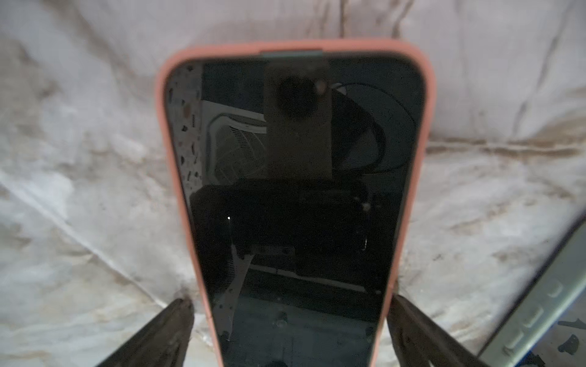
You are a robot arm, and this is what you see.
Which has the lower depth value, the point at x=407, y=288 or the point at x=507, y=133?
A. the point at x=407, y=288
B. the point at x=507, y=133
B.
The point at x=454, y=27 from the point at x=142, y=294, distance?
A. 6.7 centimeters
B. 3.1 centimeters
C. 14.8 centimeters
C.
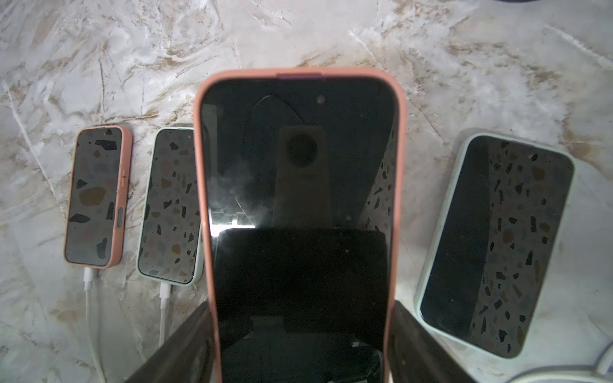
Which has the lower depth value, the point at x=298, y=187 or the point at x=167, y=198?
A. the point at x=298, y=187
B. the point at x=167, y=198
A.
The point at x=356, y=300 from the point at x=457, y=102, distance?
A. 37.9 centimeters
B. 26.6 centimeters
C. 18.6 centimeters
C.
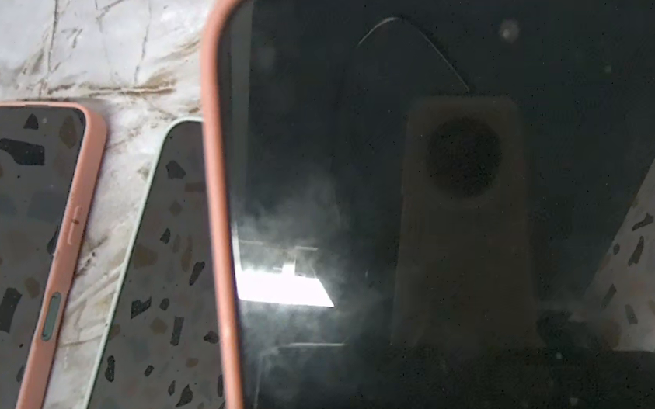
Which has the lower depth value, the point at x=196, y=76 or the point at x=586, y=371?
A. the point at x=196, y=76
B. the point at x=586, y=371
B.
The point at x=486, y=62 from the point at x=586, y=371, distance?
A. 2.2 centimeters
B. 1.0 centimeters
C. 0.5 centimeters
D. 4.7 centimeters
D.
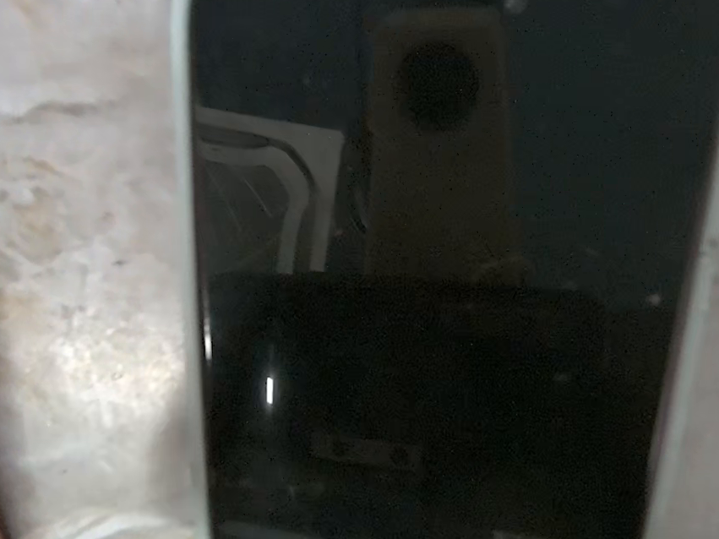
Which has the lower depth value, the point at x=146, y=462 or the point at x=430, y=127?
A. the point at x=430, y=127
B. the point at x=146, y=462
A.
The point at x=274, y=19 from the point at x=685, y=370, distance?
A. 2.0 centimeters
B. 3.1 centimeters
C. 7.3 centimeters
D. 4.7 centimeters
C.
